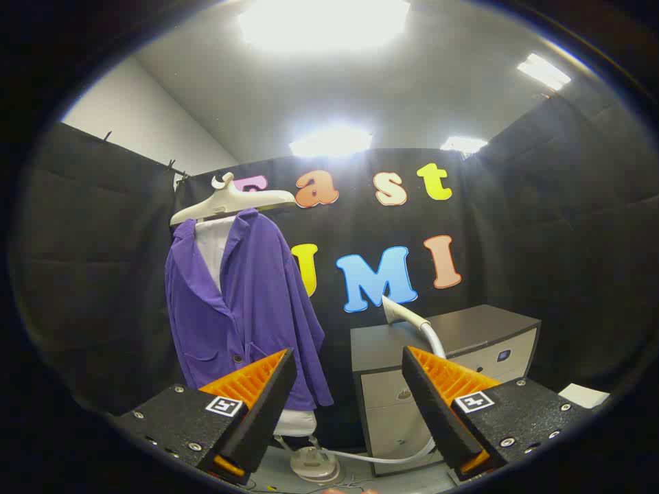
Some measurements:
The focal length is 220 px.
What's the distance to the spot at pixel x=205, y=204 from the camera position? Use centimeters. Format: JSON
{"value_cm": 55.6}
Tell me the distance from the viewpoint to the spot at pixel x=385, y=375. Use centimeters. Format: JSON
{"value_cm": 39.6}
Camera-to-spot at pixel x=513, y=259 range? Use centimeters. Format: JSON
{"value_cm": 86.4}
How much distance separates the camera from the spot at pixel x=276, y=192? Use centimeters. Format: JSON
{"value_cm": 56.5}
